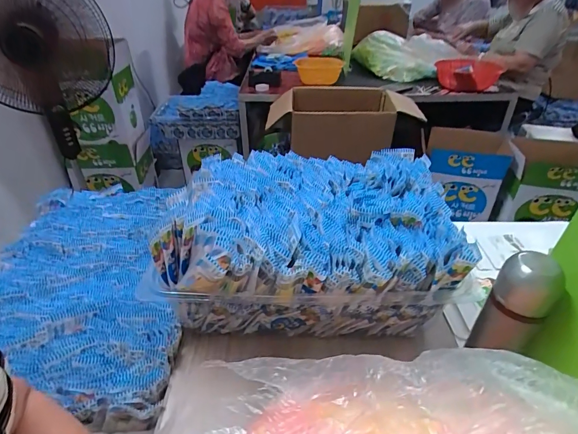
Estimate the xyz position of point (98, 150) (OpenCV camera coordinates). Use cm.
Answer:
(-77.5, -27.2, 145.5)

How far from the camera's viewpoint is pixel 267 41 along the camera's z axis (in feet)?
6.873

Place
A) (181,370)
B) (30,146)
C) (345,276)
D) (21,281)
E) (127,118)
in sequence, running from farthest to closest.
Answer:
(127,118) > (30,146) > (21,281) > (181,370) > (345,276)

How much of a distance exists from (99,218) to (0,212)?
26.23 inches

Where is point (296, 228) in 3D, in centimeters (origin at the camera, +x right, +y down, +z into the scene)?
(1.0, 1.6, 49.2)

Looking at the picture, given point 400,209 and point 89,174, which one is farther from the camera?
point 89,174

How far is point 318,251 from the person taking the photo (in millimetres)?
472

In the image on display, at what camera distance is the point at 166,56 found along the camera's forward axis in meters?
2.164

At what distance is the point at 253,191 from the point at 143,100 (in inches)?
89.51

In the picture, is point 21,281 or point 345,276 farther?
point 21,281

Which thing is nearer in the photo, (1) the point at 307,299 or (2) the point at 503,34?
(1) the point at 307,299

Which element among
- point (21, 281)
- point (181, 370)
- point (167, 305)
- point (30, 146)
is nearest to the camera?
point (181, 370)

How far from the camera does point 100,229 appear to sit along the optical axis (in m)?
0.754

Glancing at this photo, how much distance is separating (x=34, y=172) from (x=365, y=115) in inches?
45.44

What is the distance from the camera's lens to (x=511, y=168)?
1.393 metres

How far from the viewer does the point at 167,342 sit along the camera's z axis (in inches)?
20.62

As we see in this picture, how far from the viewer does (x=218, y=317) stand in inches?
20.61

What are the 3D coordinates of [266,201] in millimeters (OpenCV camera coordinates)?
(-35, -24, 558)

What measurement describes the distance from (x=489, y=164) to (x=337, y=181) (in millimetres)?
1010

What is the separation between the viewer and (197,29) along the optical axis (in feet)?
6.482

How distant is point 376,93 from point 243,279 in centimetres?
121.9

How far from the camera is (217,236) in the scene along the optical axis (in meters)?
0.452

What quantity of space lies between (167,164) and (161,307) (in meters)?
1.703
